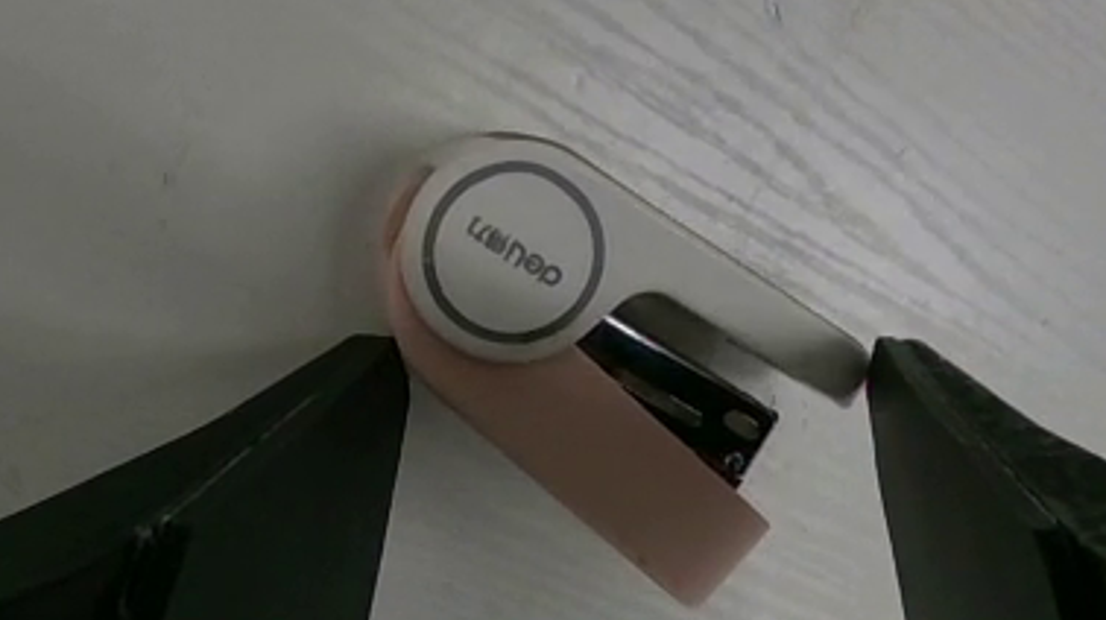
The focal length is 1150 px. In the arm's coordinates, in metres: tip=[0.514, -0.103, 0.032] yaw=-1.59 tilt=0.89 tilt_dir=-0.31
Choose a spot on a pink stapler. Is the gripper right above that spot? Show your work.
Pink stapler: pixel (516, 247)
Where the gripper would land: (629, 358)
Offset right in the image: about -0.015 m
Offset up in the image: about 0.016 m
Image right, in the arm's axes = (cos(yaw), sin(yaw)) = (cos(-1.59), sin(-1.59)) = (-0.019, -1.000)
Image up, in the arm's axes = (-sin(yaw), cos(yaw)) = (1.000, -0.019)
Move = offset right * image right + offset up * image up = -0.015 * (-0.019, -1.000) + 0.016 * (1.000, -0.019) = (0.016, 0.015) m
Target = tip + move = (0.514, -0.103) + (0.016, 0.015) = (0.530, -0.088) m
Distance to move = sqrt(0.016^2 + 0.015^2) = 0.022 m
Lined up (within 0.02 m)? 0.022 >= 0.02, so no
